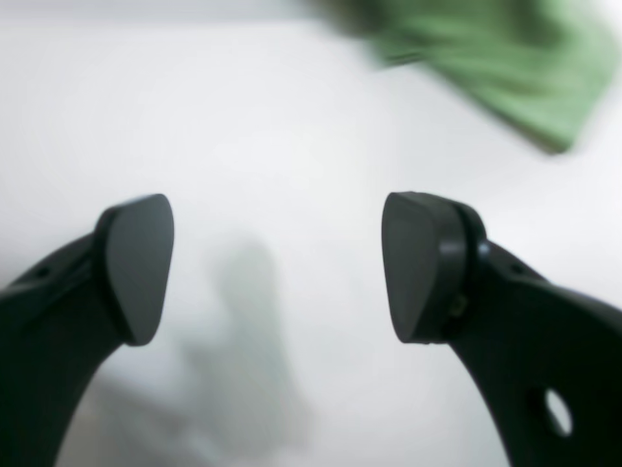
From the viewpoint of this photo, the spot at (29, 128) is 23.9 centimetres away.
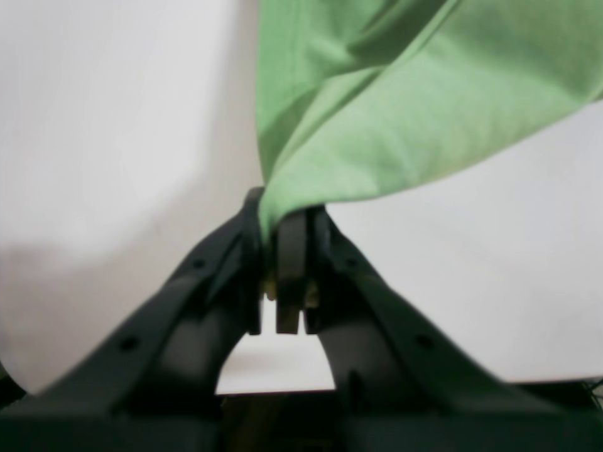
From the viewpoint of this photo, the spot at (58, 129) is 22.1 centimetres away.
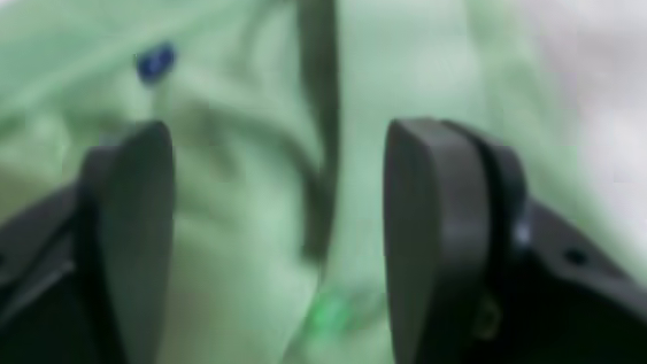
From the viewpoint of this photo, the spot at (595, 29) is 24.5 centimetres away.
